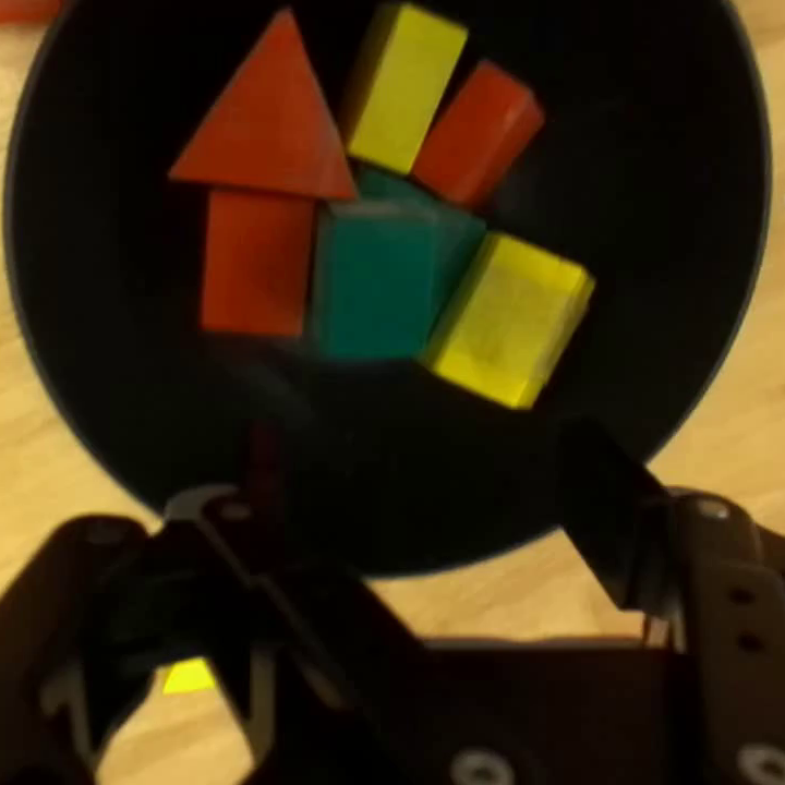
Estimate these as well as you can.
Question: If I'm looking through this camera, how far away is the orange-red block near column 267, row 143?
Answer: Close to 18.7 centimeters.

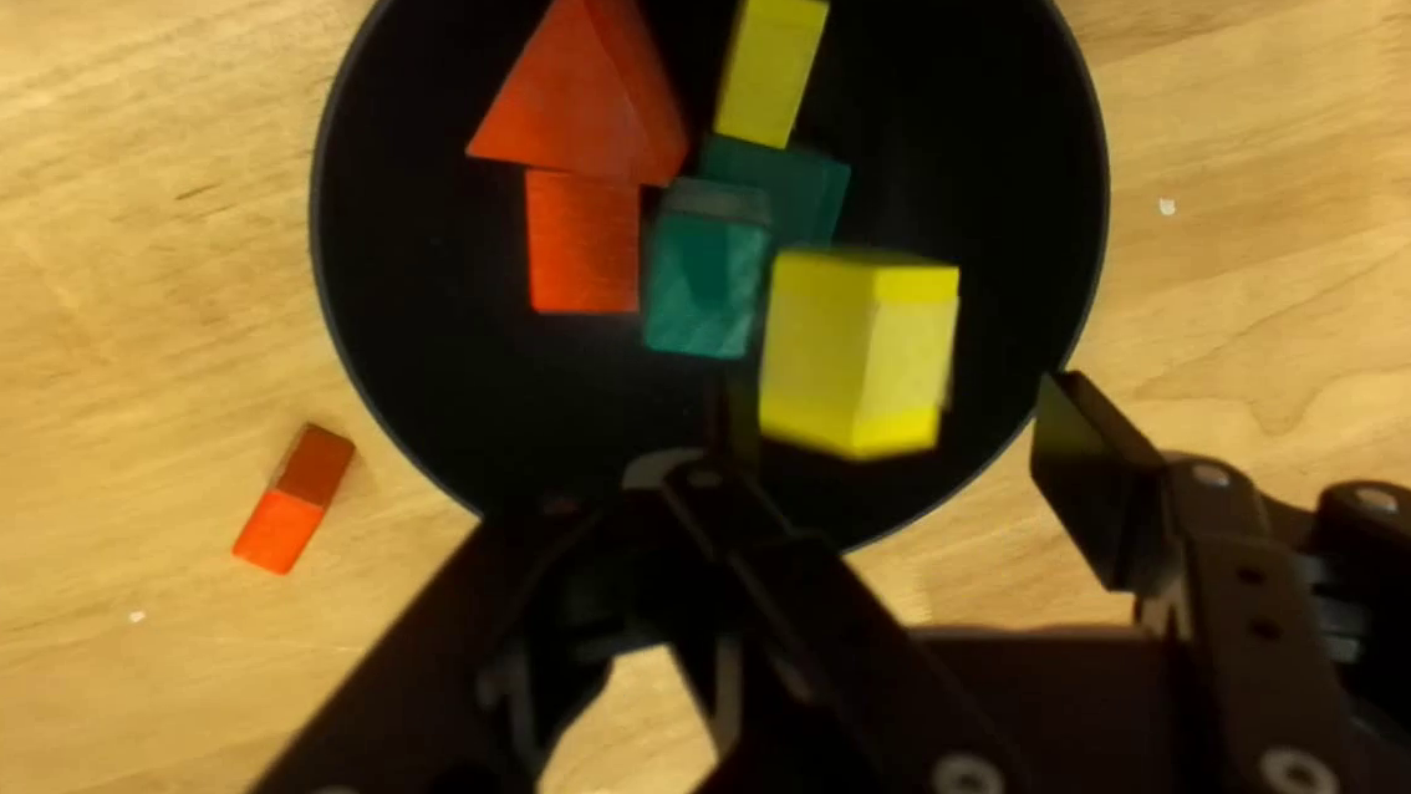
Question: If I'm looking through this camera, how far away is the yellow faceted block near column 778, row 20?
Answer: Close to 20.1 centimeters.

